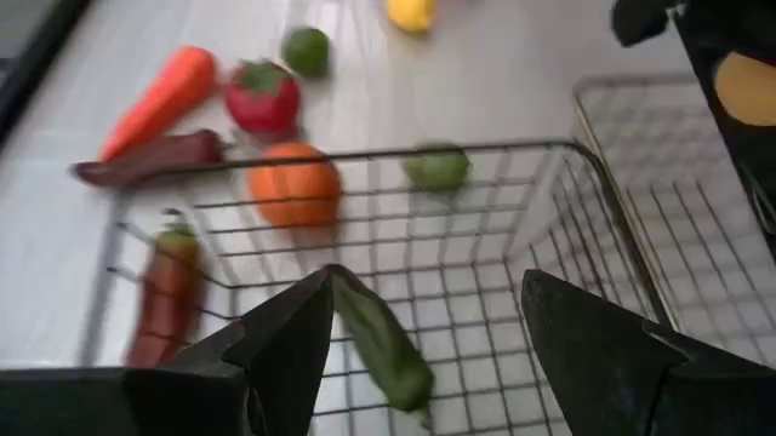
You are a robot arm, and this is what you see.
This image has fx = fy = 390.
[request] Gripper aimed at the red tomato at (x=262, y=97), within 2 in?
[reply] No
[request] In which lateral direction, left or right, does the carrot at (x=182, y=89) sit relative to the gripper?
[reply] Left
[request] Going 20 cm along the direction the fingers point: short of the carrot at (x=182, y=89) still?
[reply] Yes
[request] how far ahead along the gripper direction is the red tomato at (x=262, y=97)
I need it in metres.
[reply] ~0.252 m
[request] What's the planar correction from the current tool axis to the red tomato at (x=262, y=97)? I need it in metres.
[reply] 0.121 m left / 0.041 m up
